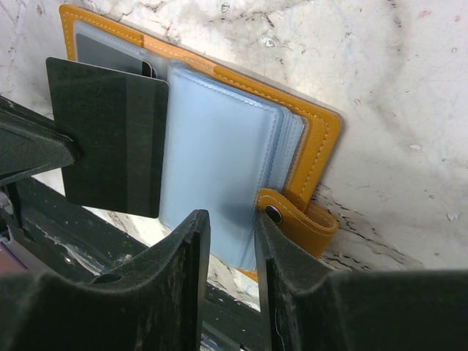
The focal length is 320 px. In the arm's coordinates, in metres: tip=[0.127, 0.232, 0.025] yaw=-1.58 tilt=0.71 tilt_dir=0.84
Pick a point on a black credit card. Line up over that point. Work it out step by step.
Black credit card: pixel (107, 102)
Where the gripper would land: (237, 213)
Error right in the image ≈ -0.061 m
Error up in the image ≈ 0.050 m
Image right, in the arm's axes = (cos(yaw), sin(yaw)) = (cos(-1.58), sin(-1.58)) = (-0.009, -1.000)
Image up, in the arm's axes = (-sin(yaw), cos(yaw)) = (1.000, -0.009)
Move = error right × image right + error up × image up = -0.061 × (-0.009, -1.000) + 0.050 × (1.000, -0.009) = (0.051, 0.061) m
Goal = tip + move = (0.127, 0.232) + (0.051, 0.061) = (0.178, 0.293) m
Distance to move = √(0.051² + 0.061²) = 0.080 m
Lined up already (within 0.02 m)? 0.080 ≥ 0.02, so no
